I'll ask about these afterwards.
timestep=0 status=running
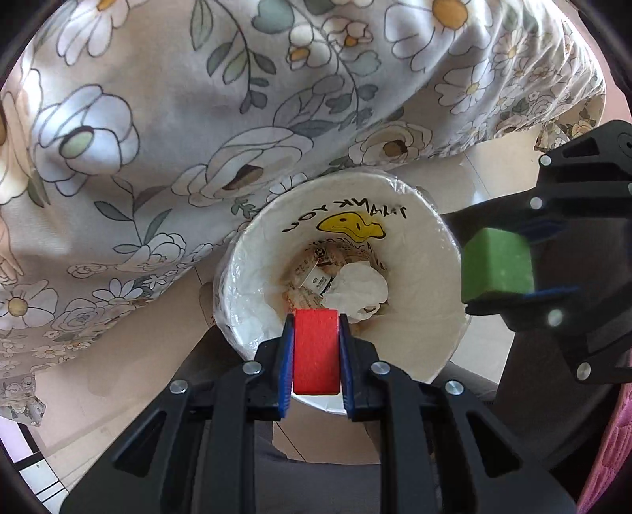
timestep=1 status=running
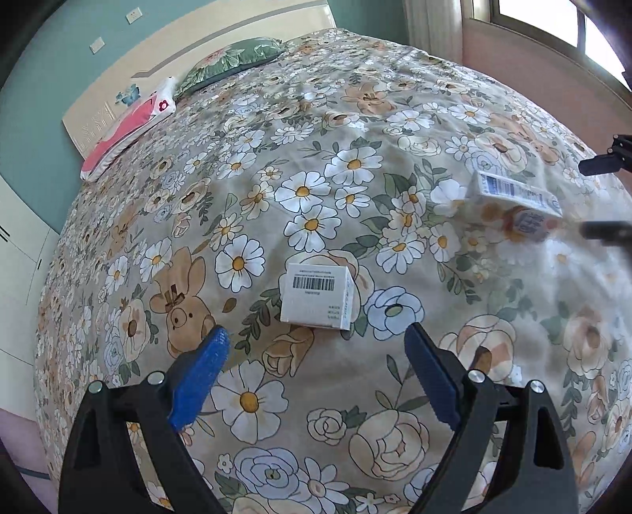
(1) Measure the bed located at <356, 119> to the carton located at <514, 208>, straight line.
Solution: Somewhere around 303 millimetres.
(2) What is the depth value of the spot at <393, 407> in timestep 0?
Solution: Somewhere near 58 millimetres.
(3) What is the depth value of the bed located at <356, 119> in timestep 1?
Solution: Roughly 371 millimetres from the viewpoint.
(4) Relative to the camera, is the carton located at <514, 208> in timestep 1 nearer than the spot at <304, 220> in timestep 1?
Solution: yes
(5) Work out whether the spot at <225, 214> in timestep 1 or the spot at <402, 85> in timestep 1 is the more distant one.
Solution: The spot at <402, 85> in timestep 1, I'd say.
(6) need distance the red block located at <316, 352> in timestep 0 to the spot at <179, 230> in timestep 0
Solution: Close to 130 millimetres.
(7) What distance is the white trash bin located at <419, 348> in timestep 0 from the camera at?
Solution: Its depth is about 263 millimetres.
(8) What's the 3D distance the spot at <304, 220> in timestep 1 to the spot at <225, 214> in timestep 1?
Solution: It comes to 123 millimetres.
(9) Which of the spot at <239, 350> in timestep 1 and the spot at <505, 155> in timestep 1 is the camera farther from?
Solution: Probably the spot at <505, 155> in timestep 1.
